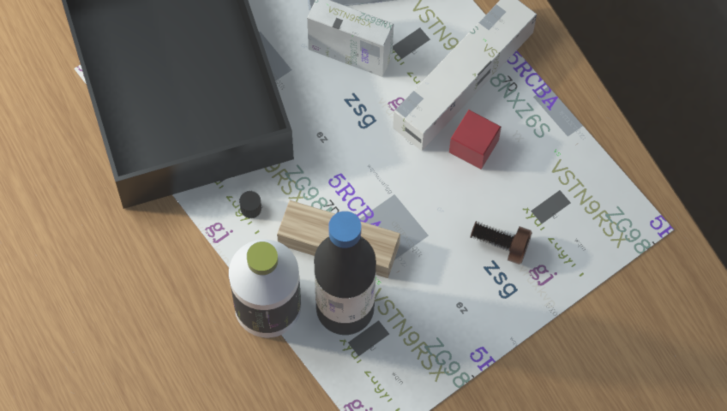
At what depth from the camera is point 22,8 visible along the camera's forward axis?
2.08 m

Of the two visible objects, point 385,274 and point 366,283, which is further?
point 385,274

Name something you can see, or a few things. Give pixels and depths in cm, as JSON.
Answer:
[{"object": "bolt", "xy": [504, 240], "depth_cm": 195.7}, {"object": "box", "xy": [464, 72], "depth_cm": 200.5}]

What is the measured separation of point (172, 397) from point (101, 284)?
144mm

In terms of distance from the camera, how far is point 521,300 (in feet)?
6.42

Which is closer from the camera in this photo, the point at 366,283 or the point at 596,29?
the point at 366,283

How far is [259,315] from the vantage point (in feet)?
6.15

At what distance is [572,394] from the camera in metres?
1.92

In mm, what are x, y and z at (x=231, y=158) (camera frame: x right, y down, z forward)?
(-137, -48, 1962)

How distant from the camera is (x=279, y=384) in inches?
75.76

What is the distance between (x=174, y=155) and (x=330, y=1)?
232mm

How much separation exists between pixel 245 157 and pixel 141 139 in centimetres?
12.6

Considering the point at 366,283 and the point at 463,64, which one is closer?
the point at 366,283

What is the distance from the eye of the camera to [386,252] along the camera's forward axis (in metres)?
1.94

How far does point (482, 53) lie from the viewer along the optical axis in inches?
79.25

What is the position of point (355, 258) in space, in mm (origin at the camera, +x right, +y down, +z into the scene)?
(-8, 49, 1782)

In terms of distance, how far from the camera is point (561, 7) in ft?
8.97

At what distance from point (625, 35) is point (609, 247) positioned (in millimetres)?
642
